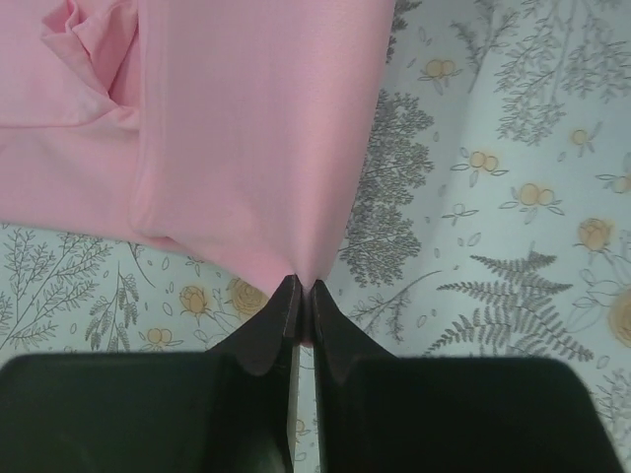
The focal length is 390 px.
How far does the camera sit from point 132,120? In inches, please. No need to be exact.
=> Roughly 10 in from the viewpoint.
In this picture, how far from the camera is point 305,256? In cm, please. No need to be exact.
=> I'd say 15 cm.
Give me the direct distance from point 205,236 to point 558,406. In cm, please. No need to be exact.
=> They're about 21 cm apart.
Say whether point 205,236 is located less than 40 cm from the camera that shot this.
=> Yes.
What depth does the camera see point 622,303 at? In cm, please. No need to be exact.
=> Looks like 23 cm.
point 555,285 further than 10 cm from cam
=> Yes.
